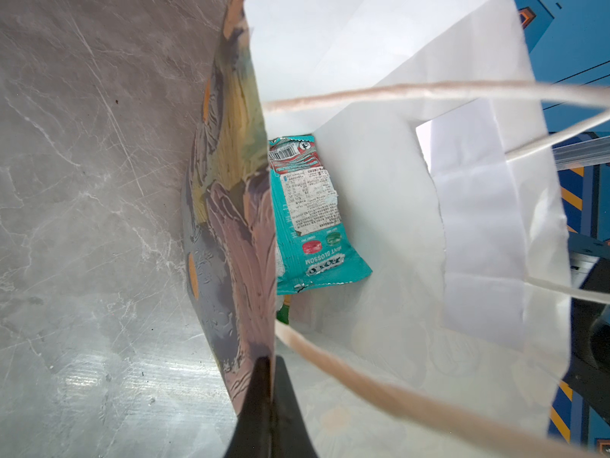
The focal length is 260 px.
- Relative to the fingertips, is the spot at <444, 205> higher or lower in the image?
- The spot at <444, 205> is higher in the image.
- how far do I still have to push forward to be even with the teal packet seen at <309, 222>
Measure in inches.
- Around 6.7in forward.
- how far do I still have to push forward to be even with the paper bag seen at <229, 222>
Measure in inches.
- Around 1.3in forward.
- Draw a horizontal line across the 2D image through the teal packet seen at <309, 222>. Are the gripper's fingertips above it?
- No.
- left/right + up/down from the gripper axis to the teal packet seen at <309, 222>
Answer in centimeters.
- The in-plane displacement from the gripper axis to the teal packet seen at <309, 222> amounts to 3.8cm to the right and 2.7cm down.
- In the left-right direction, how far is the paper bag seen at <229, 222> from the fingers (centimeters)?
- Looks like 1.8cm to the left.
